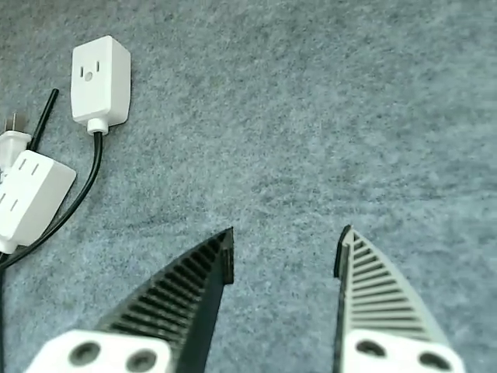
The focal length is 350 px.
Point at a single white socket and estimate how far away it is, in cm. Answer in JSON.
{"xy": [100, 78], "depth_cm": 19.8}
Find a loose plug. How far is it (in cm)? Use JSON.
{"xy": [12, 141], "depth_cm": 21.5}
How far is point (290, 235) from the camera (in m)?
0.152
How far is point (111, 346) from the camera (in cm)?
7.4
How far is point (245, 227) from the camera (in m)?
0.159
